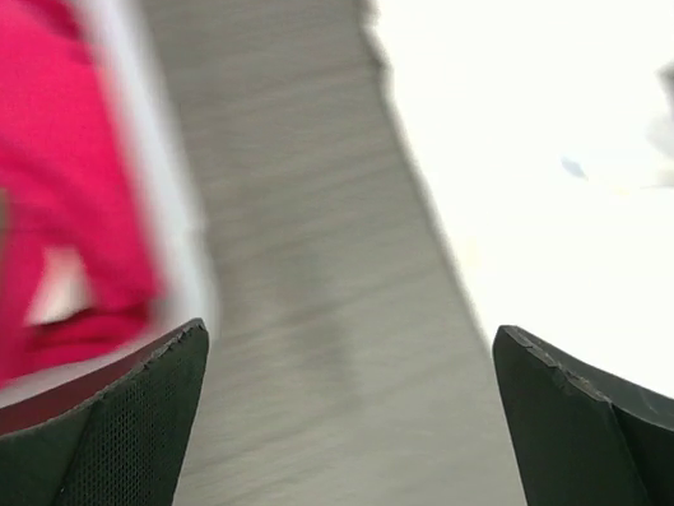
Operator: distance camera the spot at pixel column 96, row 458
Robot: 3.4 in.
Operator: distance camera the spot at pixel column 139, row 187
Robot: 9.9 in.
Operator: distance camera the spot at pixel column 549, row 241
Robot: 12.9 in.
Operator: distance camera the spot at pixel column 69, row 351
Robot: 10.3 in.
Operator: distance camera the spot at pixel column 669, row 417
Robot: 2.9 in.
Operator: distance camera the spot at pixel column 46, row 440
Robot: 2.9 in.
